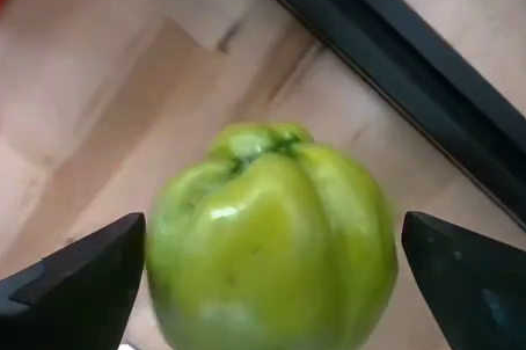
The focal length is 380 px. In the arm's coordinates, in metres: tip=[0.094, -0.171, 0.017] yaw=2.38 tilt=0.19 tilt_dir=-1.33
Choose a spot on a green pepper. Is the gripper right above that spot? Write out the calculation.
Green pepper: at (272, 239)
Where the gripper would land: (283, 229)
Error right in the picture ≈ -0.001 m
Error up in the picture ≈ 0.007 m, ignoring height (the point only appears below the landing spot because of the viewpoint)
Picture right, in the arm's axes = (cos(yaw), sin(yaw)) = (cos(2.38), sin(2.38)) = (-0.724, 0.690)
Picture up, in the arm's axes = (-sin(yaw), cos(yaw)) = (-0.690, -0.724)
Move = error right · picture right + error up · picture up = -0.001 · (-0.724, 0.690) + 0.007 · (-0.690, -0.724) = (-0.004, -0.006) m
New position = tip + move = (0.094, -0.171) + (-0.004, -0.006) = (0.090, -0.177) m
Length of the move = √((-0.004)² + (-0.006)²) = 0.007 m
Lined up (within 0.02 m)? 0.007 < 0.02, so yes
